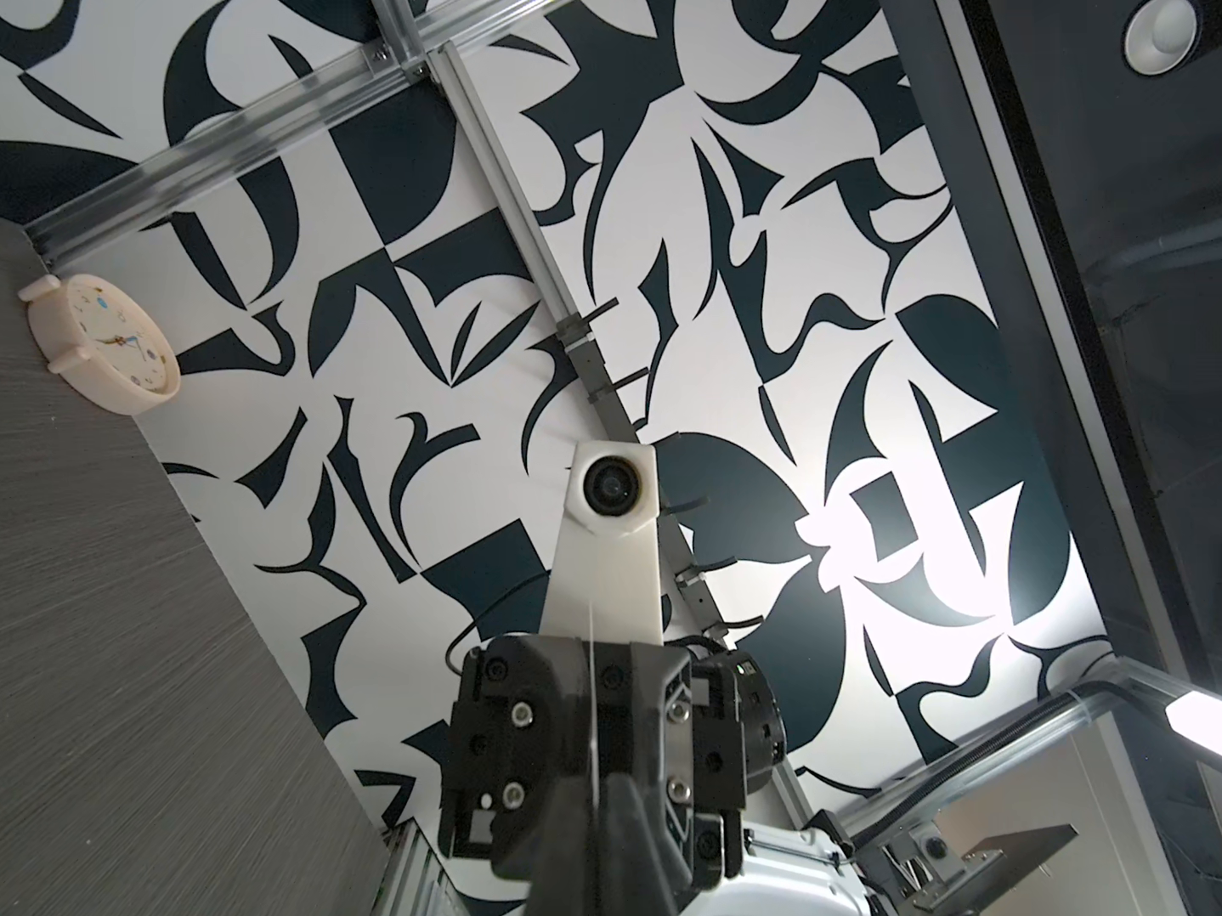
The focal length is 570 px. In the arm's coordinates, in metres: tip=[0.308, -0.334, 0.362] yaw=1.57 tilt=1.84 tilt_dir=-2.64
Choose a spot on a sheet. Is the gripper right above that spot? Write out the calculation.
Sheet: at (590, 680)
Where the gripper would land: left of the picture
Error right in the picture ≈ -0.002 m
Error up in the picture ≈ 0.087 m
Picture right, in the arm's axes = (cos(yaw), sin(yaw)) = (cos(1.57), sin(1.57)) = (0.001, 1.000)
Picture up, in the arm's axes = (-sin(yaw), cos(yaw)) = (-1.000, 0.001)
Move = error right × picture right + error up × picture up = -0.002 × (0.001, 1.000) + 0.087 × (-1.000, 0.001) = (-0.087, -0.002) m
Target = tip + move = (0.308, -0.334) + (-0.087, -0.002) = (0.221, -0.336) m
Length of the move = √((-0.087)² + (-0.002)²) = 0.087 m
Lined up (within 0.02 m)? 0.087 ≥ 0.02, so no
